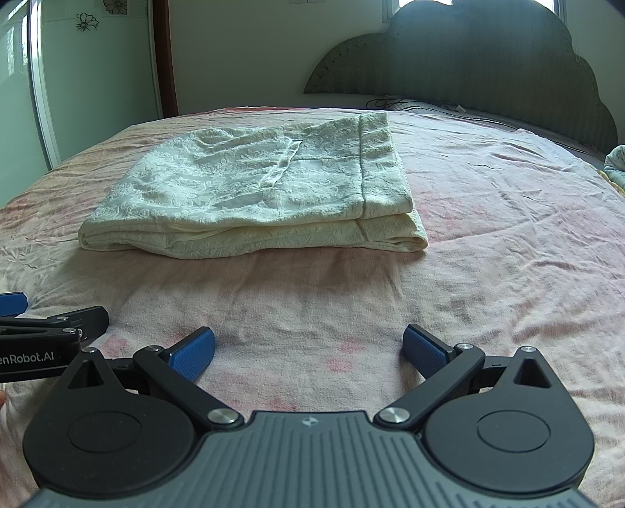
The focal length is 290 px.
Depth-wise, the pants located at (258, 192) or the surface at (379, 48): which comes first? the pants located at (258, 192)
So is the surface at (400, 87) further from the camera than 200 cm, would you say? True or false? false
Camera distance of the surface at (96, 155)? ~50.5 cm
